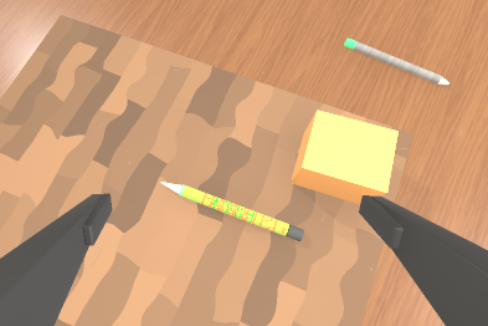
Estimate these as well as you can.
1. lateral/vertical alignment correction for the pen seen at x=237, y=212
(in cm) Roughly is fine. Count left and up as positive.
[-2, -9]
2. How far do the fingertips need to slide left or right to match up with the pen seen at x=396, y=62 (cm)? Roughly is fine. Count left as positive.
-18
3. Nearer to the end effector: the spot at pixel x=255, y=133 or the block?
block
